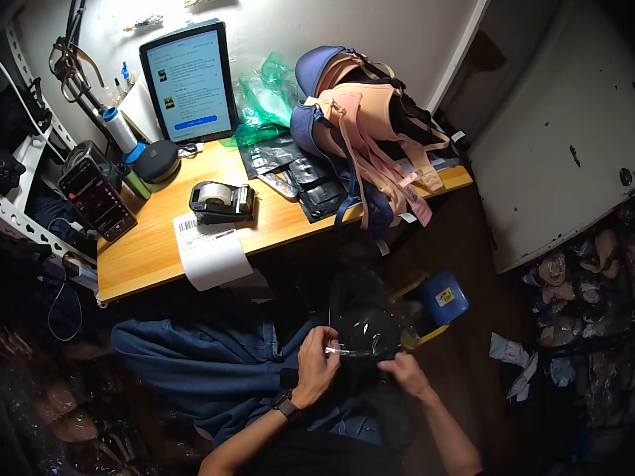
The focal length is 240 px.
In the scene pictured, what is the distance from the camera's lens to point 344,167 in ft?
1.28

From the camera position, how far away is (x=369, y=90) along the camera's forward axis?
34.2 centimetres

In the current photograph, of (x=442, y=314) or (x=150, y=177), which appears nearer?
(x=150, y=177)

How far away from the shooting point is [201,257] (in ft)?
1.10

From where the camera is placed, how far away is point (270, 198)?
0.39 metres

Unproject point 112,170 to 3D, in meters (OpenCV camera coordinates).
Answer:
(-0.350, -0.118, 0.296)

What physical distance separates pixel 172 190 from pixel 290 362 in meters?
0.40

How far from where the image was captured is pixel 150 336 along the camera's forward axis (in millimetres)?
329

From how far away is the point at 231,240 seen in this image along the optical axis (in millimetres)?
353

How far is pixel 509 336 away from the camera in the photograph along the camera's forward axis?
0.98 metres

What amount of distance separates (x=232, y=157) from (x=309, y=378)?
432 millimetres

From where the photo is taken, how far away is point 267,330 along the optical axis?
428 millimetres

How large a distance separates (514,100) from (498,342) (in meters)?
1.46

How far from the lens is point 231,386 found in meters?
0.36

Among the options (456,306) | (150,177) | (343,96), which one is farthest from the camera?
(456,306)

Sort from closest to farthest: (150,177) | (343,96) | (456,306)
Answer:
(343,96) → (150,177) → (456,306)

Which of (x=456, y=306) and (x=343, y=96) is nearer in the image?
(x=343, y=96)

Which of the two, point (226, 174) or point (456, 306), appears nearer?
point (226, 174)

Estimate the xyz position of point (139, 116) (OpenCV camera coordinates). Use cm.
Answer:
(-34.5, -24.0, 33.7)

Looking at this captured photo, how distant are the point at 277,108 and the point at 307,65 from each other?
0.11m

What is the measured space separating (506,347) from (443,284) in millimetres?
910

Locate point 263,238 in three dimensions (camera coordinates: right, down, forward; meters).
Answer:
(-0.082, 0.001, 0.364)

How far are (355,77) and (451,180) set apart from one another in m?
0.29
